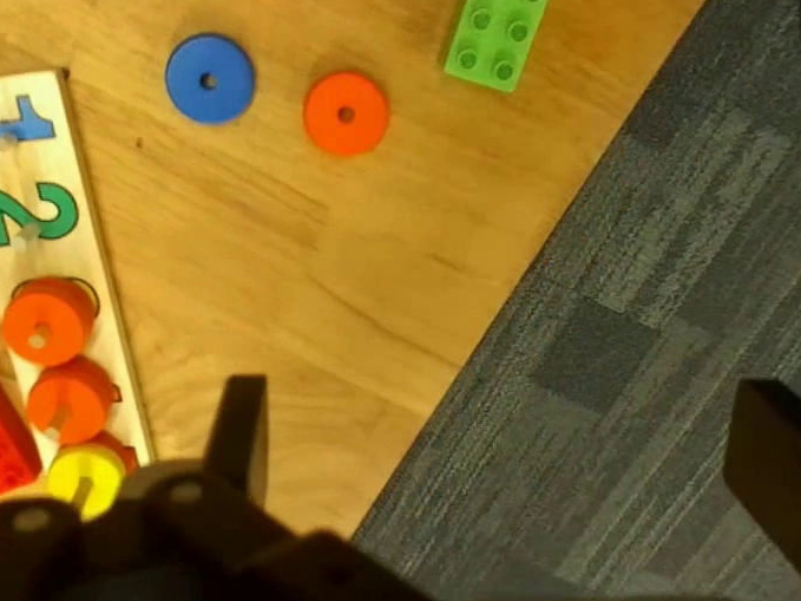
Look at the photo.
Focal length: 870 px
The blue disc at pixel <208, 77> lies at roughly 373mm from the camera.
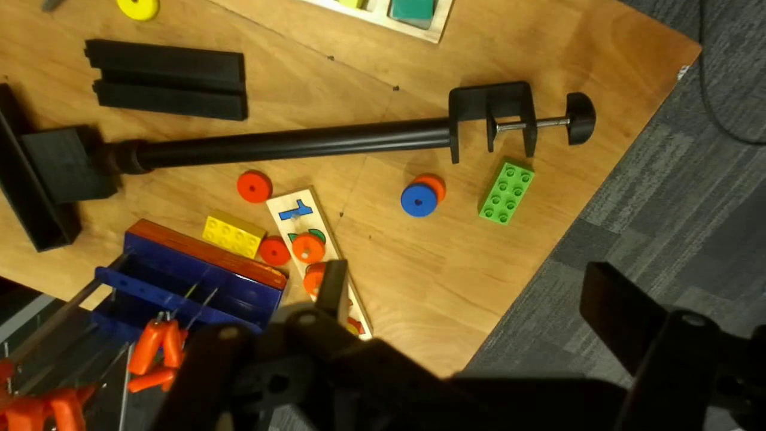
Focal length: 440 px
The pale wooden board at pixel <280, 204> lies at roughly 482mm from the camera.
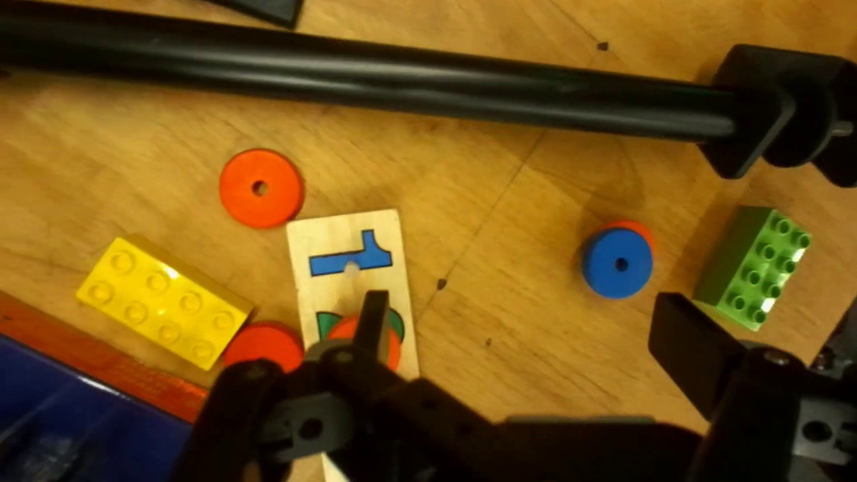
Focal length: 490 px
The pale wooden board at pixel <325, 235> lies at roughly 228mm from the camera.
